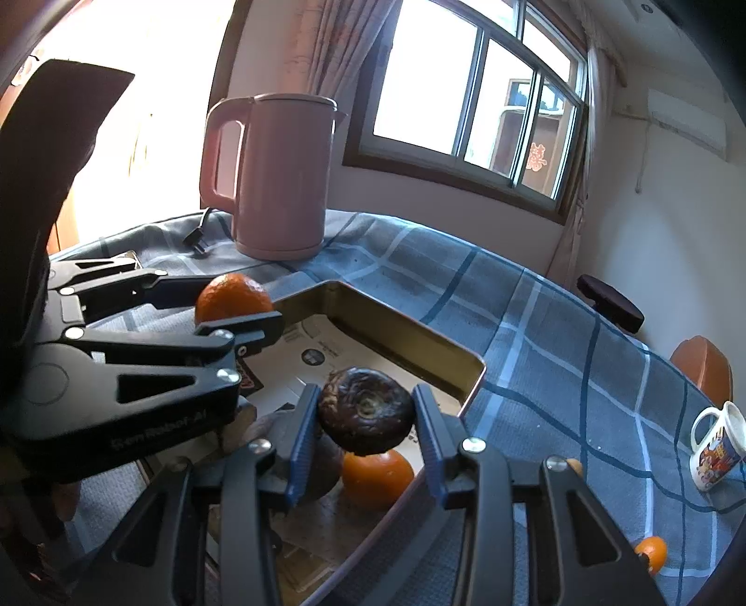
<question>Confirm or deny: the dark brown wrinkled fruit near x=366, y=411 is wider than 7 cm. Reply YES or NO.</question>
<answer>NO</answer>
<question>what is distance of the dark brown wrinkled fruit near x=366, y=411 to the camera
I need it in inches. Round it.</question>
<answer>4 in</answer>
